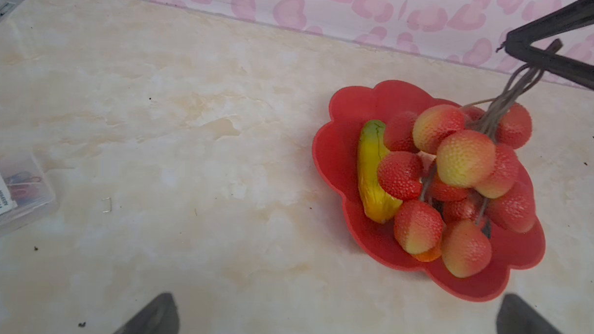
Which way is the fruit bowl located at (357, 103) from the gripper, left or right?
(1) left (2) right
(2) right
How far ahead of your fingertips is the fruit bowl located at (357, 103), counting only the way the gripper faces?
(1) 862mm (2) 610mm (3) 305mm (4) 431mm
(3) 305mm
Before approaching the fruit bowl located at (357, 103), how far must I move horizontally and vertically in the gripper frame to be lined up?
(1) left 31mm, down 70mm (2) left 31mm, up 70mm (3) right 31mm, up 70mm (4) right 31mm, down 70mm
(4) right 31mm, down 70mm
